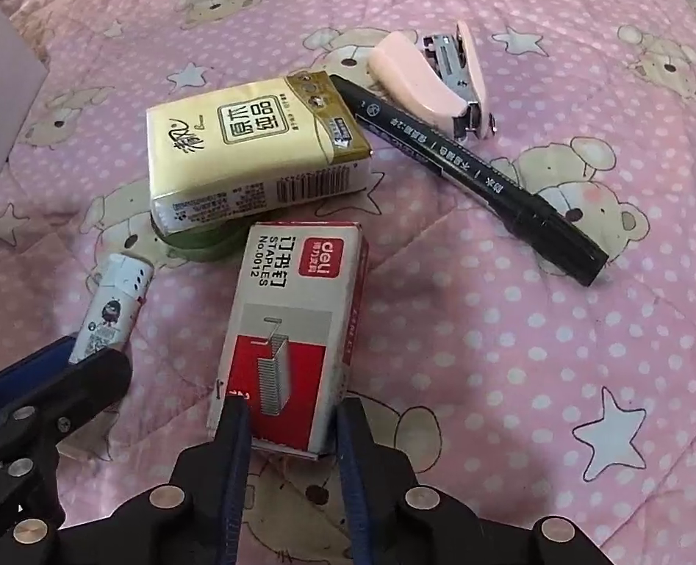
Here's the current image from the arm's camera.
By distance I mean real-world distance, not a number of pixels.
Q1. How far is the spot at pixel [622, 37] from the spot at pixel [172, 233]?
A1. Approximately 0.254 m.

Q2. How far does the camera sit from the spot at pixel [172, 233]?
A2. Approximately 0.151 m.

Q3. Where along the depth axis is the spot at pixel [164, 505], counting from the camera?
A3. Approximately 0.069 m.

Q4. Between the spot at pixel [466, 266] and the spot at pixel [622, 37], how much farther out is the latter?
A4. Approximately 0.045 m.

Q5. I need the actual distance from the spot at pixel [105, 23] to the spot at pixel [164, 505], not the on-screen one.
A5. Approximately 0.357 m.

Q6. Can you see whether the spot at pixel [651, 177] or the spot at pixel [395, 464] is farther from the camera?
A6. The spot at pixel [651, 177].

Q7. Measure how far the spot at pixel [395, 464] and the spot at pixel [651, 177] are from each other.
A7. Approximately 0.154 m.

